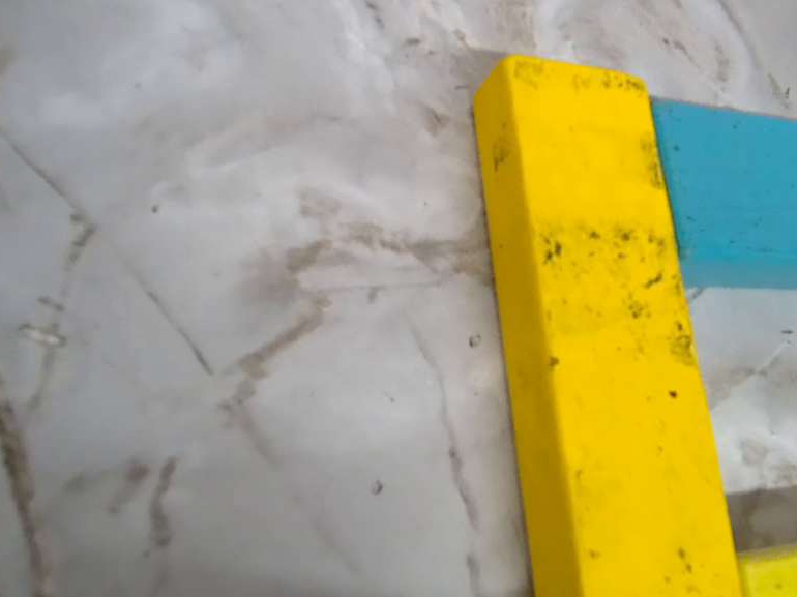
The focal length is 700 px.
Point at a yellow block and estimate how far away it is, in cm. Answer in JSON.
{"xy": [615, 445], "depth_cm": 10.6}
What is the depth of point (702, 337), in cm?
13.8
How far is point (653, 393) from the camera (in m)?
0.111
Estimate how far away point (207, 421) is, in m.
0.099
